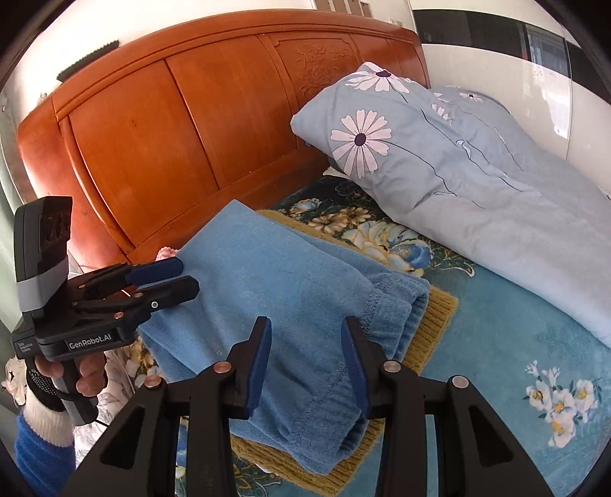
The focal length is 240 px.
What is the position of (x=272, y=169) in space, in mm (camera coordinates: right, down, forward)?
(-89, -259, 611)

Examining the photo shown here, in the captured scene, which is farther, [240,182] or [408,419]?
[240,182]

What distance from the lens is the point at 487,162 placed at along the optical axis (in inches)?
21.33

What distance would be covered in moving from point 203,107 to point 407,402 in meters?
0.621

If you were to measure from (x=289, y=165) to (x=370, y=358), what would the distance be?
2.109 ft

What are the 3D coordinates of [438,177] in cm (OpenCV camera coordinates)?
(33.4, -21.2, 48.8)

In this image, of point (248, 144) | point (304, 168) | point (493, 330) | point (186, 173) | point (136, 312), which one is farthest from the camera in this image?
point (304, 168)

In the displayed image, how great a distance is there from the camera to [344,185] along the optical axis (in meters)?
0.760

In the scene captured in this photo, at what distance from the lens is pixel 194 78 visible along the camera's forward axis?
0.389 meters

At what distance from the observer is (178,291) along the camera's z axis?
0.519 feet

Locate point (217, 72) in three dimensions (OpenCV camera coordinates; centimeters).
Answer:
(-22.0, -47.9, 41.3)

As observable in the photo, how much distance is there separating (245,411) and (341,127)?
1.978 ft

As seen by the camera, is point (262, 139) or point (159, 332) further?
point (262, 139)

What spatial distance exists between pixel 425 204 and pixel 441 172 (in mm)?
116

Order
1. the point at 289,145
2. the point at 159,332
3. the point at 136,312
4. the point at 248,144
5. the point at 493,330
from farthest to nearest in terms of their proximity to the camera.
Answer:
the point at 289,145
the point at 248,144
the point at 493,330
the point at 159,332
the point at 136,312

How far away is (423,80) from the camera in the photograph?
35.16 inches

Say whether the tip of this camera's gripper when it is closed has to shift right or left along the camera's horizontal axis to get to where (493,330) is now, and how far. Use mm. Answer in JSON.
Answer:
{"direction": "right", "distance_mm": 334}

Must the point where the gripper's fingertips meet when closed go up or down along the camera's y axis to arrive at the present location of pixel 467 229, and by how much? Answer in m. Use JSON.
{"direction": "up", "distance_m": 0.109}

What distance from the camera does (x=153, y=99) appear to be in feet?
1.169

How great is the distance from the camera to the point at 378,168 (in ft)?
1.608

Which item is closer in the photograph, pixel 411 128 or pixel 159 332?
pixel 159 332

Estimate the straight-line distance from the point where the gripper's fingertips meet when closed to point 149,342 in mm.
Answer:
148

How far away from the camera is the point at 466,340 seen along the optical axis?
0.309m

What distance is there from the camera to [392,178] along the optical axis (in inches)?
19.17

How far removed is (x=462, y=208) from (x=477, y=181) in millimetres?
164

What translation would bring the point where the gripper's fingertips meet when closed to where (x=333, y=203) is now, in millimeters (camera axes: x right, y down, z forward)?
(90, -222, 585)

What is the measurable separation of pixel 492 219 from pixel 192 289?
0.605m
